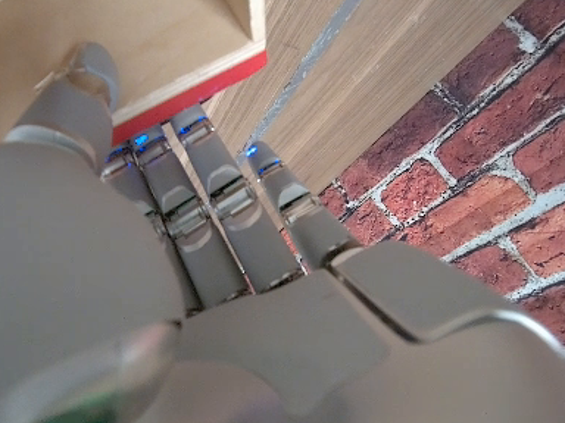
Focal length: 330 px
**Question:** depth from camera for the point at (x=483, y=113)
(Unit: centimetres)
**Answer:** around 48.1cm

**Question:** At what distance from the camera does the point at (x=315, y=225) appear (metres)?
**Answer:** around 0.120m

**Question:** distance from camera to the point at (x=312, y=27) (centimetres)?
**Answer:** around 28.2cm

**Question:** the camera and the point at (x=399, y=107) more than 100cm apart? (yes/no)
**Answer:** no

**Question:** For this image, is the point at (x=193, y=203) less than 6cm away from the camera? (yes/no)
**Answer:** no

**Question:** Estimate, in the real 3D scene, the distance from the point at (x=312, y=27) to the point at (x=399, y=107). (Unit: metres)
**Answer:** around 0.261m

